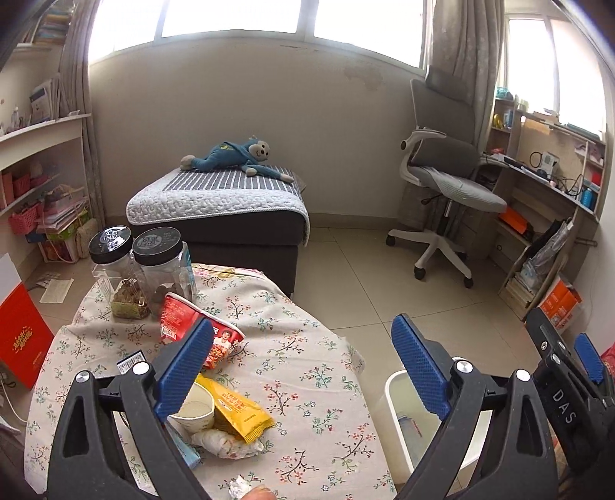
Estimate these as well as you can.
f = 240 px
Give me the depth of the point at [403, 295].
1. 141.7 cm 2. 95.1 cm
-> 2
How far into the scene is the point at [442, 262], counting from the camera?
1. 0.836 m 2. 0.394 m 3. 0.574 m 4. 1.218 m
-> 4
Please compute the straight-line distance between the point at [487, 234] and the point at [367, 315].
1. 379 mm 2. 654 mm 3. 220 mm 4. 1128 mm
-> 4
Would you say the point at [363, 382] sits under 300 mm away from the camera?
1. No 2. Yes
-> 1
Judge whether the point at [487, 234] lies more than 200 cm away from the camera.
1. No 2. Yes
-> 1
